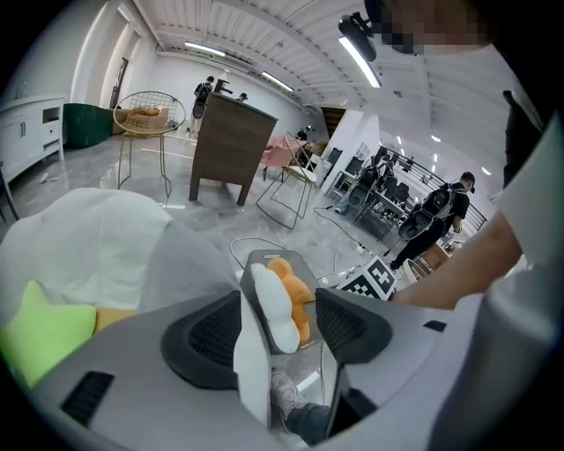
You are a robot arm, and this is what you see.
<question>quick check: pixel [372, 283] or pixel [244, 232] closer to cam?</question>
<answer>pixel [372, 283]</answer>
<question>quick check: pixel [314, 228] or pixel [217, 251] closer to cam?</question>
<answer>pixel [217, 251]</answer>
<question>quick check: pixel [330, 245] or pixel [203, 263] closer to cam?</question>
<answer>pixel [203, 263]</answer>
